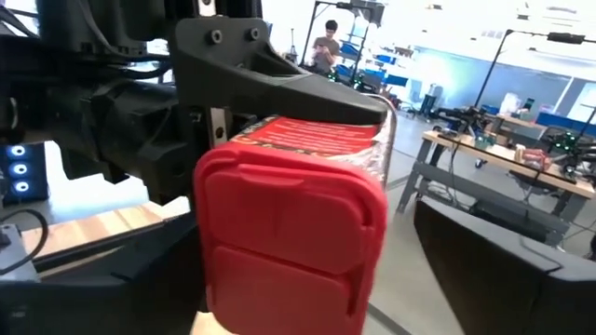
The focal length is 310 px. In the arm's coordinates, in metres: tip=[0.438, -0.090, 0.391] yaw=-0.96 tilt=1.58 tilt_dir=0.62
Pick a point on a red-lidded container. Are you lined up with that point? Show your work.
Red-lidded container: pixel (320, 130)
Going straight down, the gripper lands at: (325, 217)
Error right in the picture ≈ -0.008 m
Error up in the picture ≈ -0.003 m
Picture right, in the arm's axes = (cos(yaw), sin(yaw)) = (cos(-0.96), sin(-0.96)) = (0.574, -0.819)
Picture up, in the arm's axes = (-sin(yaw), cos(yaw)) = (0.819, 0.574)
Move = error right × picture right + error up × picture up = -0.008 × (0.574, -0.819) + (-0.003) × (0.819, 0.574) = (-0.007, 0.005) m
New position = tip + move = (0.438, -0.090) + (-0.007, 0.005) = (0.431, -0.085) m
Length of the move = √((-0.007)² + 0.005²) = 0.009 m
Lined up (within 0.02 m)? 0.009 < 0.02, so yes
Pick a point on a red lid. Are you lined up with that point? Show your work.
Red lid: pixel (290, 243)
Going straight down, the gripper lands at: (325, 217)
Error right in the picture ≈ -0.014 m
Error up in the picture ≈ -0.033 m
Picture right, in the arm's axes = (cos(yaw), sin(yaw)) = (cos(-0.96), sin(-0.96)) = (0.574, -0.819)
Picture up, in the arm's axes = (-sin(yaw), cos(yaw)) = (0.819, 0.574)
Move = error right × picture right + error up × picture up = -0.014 × (0.574, -0.819) + (-0.033) × (0.819, 0.574) = (-0.035, -0.007) m
New position = tip + move = (0.438, -0.090) + (-0.035, -0.007) = (0.403, -0.097) m
Length of the move = √((-0.035)² + (-0.007)²) = 0.036 m
Lined up (within 0.02 m)? 0.036 ≥ 0.02, so no
